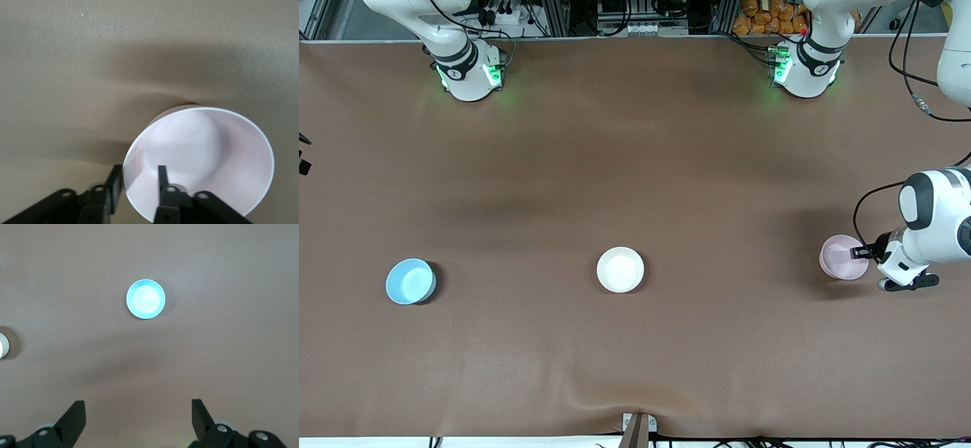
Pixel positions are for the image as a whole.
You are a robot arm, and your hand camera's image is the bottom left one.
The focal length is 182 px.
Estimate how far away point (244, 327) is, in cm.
60.9
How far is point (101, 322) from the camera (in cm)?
61.9
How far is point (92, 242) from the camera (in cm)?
57.8
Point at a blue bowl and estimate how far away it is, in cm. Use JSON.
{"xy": [145, 299], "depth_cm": 59.4}
